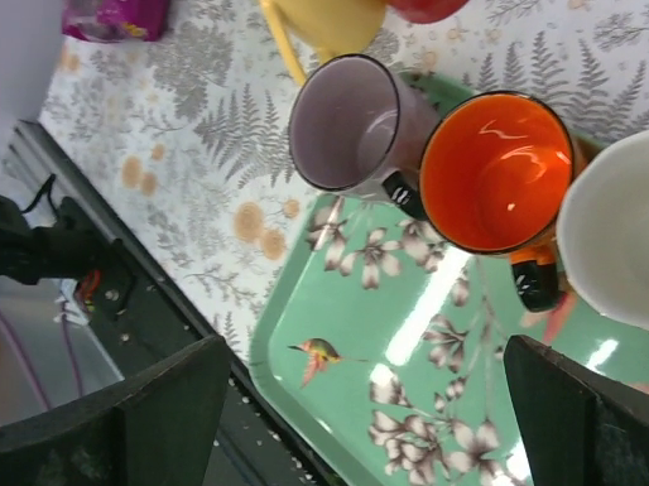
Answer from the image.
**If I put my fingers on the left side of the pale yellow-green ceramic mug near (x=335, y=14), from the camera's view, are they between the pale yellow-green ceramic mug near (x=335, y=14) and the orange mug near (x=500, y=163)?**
No.

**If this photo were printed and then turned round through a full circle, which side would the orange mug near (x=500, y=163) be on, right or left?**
Right.

